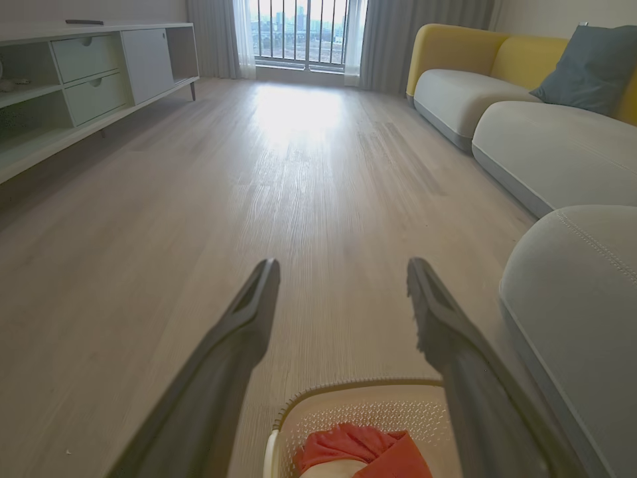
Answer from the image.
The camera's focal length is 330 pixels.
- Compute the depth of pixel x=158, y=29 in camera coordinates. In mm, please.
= 1644
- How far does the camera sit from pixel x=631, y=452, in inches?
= 14.5
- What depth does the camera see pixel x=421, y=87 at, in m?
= 2.423
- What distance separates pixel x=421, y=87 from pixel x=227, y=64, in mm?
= 1843
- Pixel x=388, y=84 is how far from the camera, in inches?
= 129.5
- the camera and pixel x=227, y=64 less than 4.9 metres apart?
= Yes
